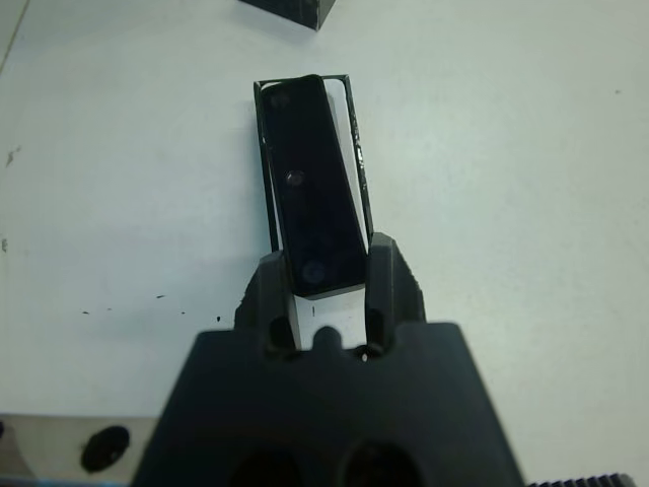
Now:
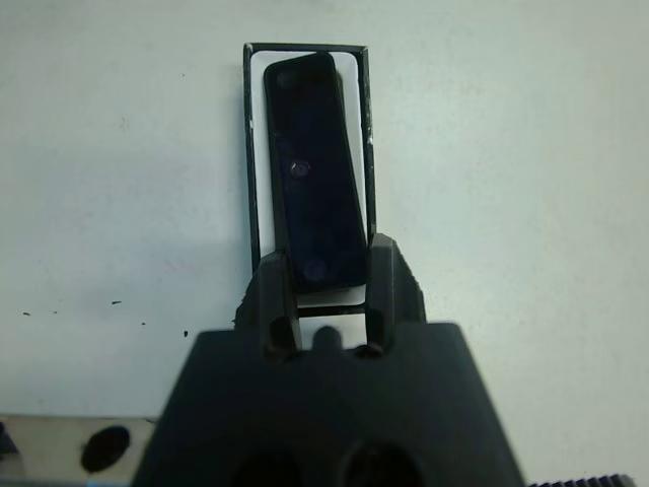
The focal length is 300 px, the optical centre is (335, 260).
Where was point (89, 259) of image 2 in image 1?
[141, 262]
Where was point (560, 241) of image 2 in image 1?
[539, 210]
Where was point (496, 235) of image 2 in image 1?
[480, 210]
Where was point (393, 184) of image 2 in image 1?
[384, 177]
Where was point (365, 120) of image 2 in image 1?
[353, 129]
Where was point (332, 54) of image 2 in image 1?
[322, 79]
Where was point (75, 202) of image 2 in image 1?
[128, 218]
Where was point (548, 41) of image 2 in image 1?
[498, 50]
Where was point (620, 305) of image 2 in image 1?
[609, 261]
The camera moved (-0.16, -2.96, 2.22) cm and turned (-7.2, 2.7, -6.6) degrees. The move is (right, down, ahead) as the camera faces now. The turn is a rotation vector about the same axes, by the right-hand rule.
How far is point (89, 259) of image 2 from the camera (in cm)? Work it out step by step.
In image 1: (141, 262)
Lens distortion: small
Without the rotation = (141, 262) rotated by (7.2, -2.7, 6.6) degrees = (121, 199)
Disparity in y = 199 - 259 = -60 px
Pixels from centre = 199 - 260 = -61 px
Depth = (focal length * move down - pixels from centre * move ahead) / disparity = (300 * (-2.96) - (-61) * 2.22) / (-60) = (-888 - (-135.42)) / (-60) = -752.58 / (-60) = 12.5 cm
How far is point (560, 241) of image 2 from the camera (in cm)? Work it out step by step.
In image 1: (539, 210)
Lens distortion: small
Without the rotation = (539, 210) rotated by (7.2, -2.7, 6.6) degrees = (530, 196)
Disparity in y = 196 - 241 = -45 px
Pixels from centre = 196 - 260 = -64 px
Depth = (focal length * move down - pixels from centre * move ahead) / disparity = (300 * (-2.96) - (-64) * 2.22) / (-45) = (-888 - (-142.08)) / (-45) = -745.92 / (-45) = 16.6 cm
